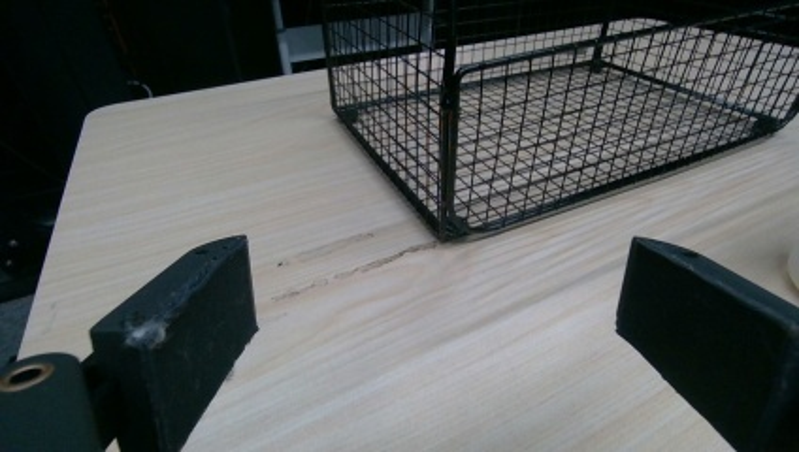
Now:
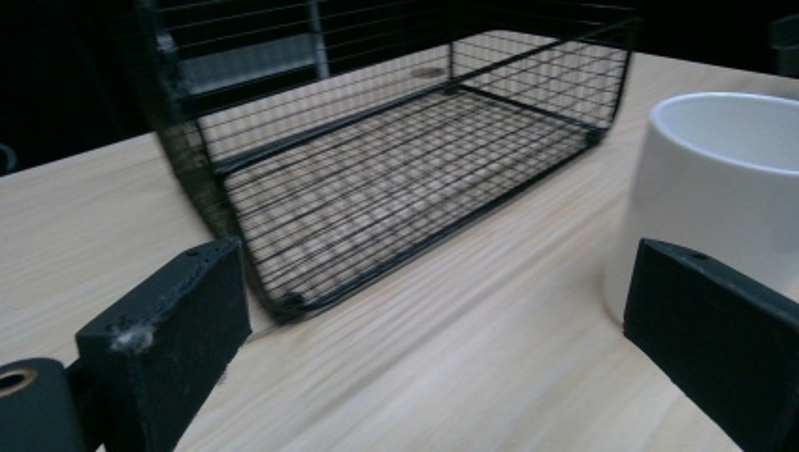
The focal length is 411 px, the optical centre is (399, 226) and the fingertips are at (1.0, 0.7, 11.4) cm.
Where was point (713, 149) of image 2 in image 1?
out of view
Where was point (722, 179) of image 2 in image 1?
out of view
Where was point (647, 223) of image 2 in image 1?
out of view
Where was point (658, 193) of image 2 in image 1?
out of view
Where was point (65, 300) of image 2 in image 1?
[244, 192]
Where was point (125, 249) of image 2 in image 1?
[293, 161]
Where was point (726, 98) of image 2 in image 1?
out of view
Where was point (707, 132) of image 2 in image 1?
out of view
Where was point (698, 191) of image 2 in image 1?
out of view
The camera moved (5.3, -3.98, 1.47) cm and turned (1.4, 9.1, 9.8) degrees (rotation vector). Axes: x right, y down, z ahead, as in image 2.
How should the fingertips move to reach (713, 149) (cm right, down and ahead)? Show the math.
In image 1: out of view, so can't triangulate
Estimated depth: about 18.9 cm
Right of the camera: about 14.6 cm
Down from the camera: about -3.6 cm
Offset = (right, down, depth) - fingertips = (14.6, -3.6, 18.9) - (1.0, 0.7, 11.4) = (13.6, -4.3, 7.5) cm
Between the fingers? no
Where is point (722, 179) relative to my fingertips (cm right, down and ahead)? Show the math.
In image 1: out of view, so can't triangulate
Estimated depth: about 13.6 cm
Right of the camera = (x - centre x) * depth / focal length = (722 - 399) * 13.6 / 411 = 10.7 cm
Down from the camera = (y - centre y) * depth / focal length = (179 - 226) * 13.6 / 411 = -1.6 cm
Offset = (right, down, depth) - fingertips = (10.7, -1.6, 13.6) - (1.0, 0.7, 11.4) = (9.7, -2.3, 2.2) cm
Between the fingers? no
